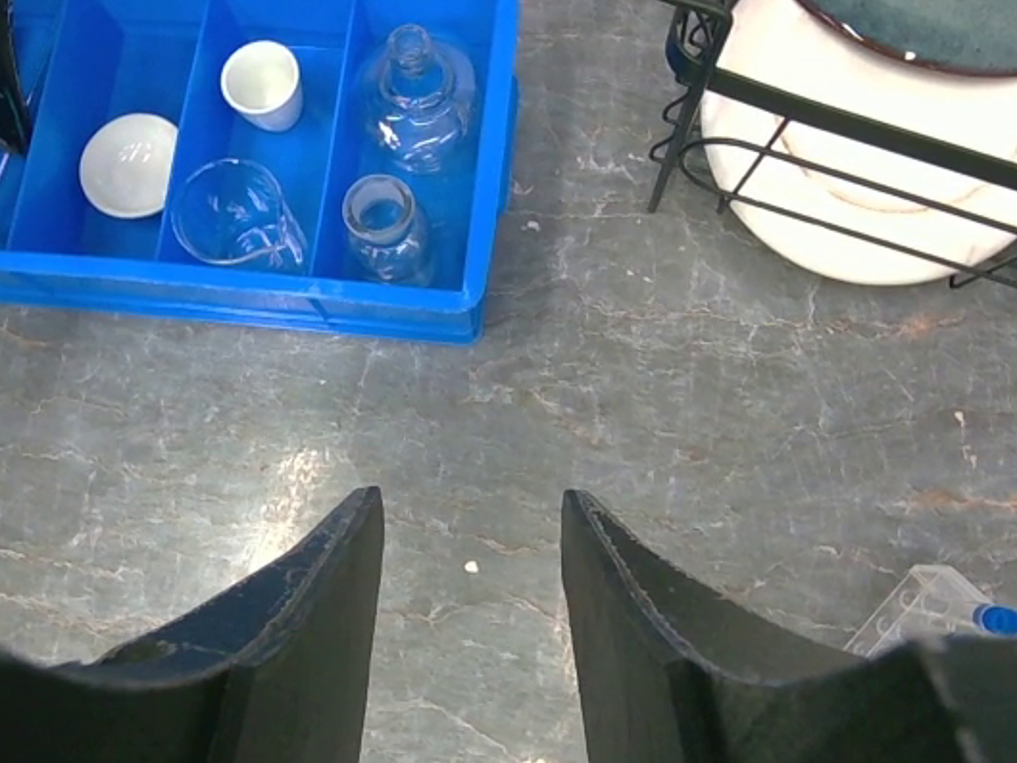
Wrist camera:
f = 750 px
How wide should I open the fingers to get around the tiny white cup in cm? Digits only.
4.6

